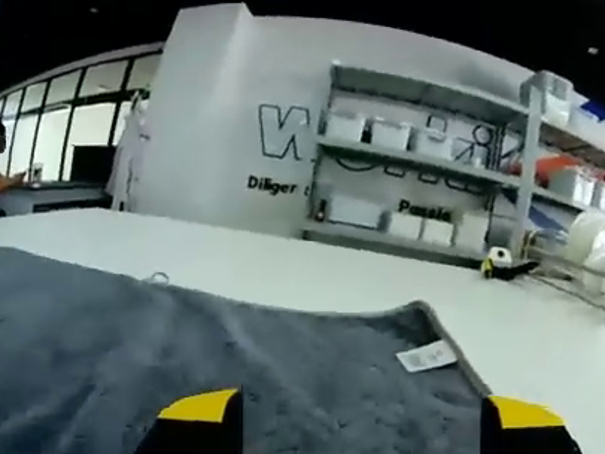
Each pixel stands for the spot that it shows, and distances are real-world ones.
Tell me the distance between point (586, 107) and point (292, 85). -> 3.08 metres
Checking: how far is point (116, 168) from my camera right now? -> 2.32 metres
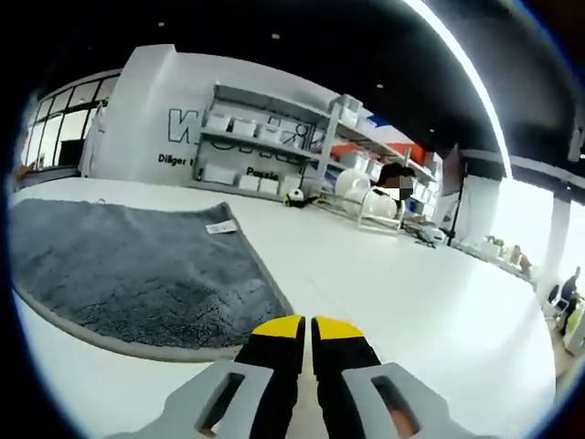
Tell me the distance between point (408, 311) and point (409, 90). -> 3.36 metres
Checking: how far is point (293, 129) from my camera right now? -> 2.58 metres
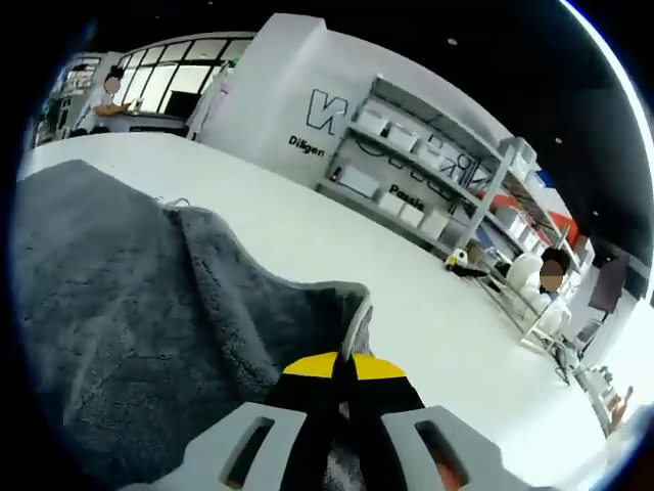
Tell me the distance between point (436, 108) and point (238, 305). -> 2.17 metres
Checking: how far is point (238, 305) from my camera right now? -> 0.13 metres
